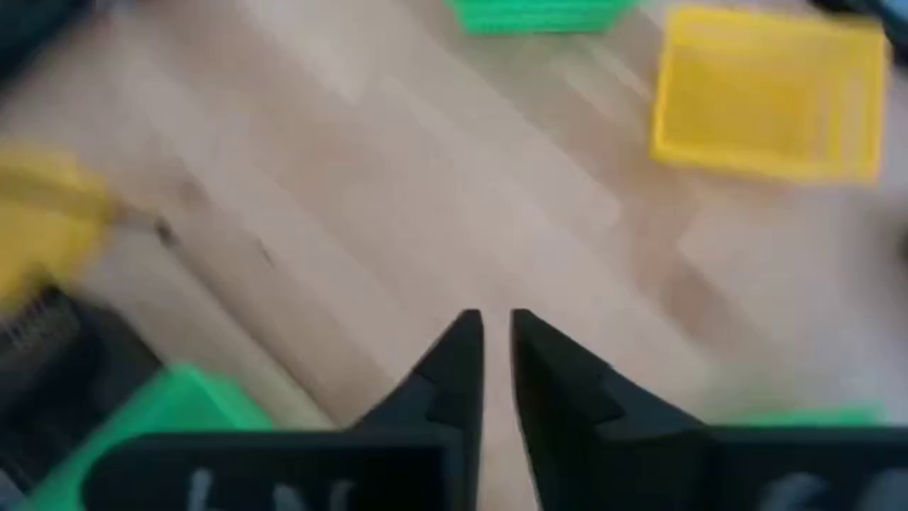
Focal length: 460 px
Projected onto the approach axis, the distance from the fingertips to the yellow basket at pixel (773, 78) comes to 299 millimeters.
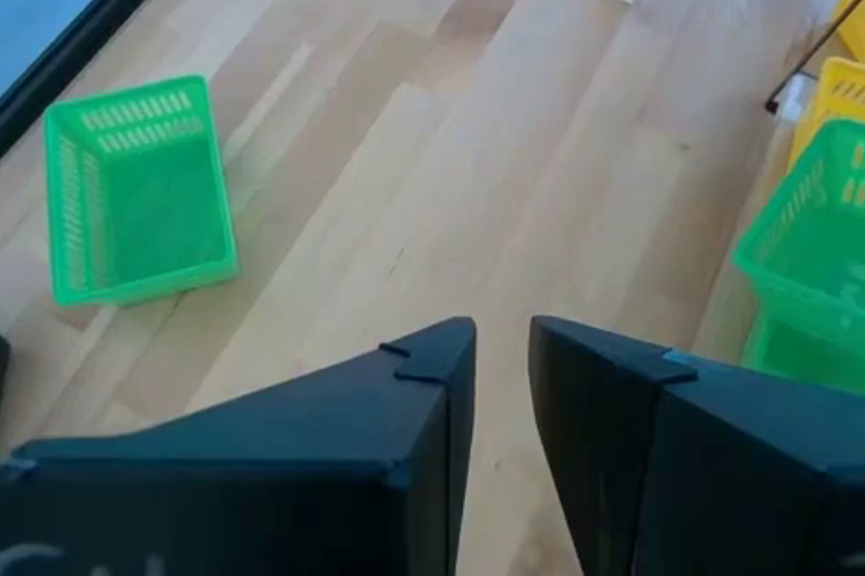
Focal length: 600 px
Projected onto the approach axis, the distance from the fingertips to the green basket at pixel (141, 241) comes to 313 millimeters.
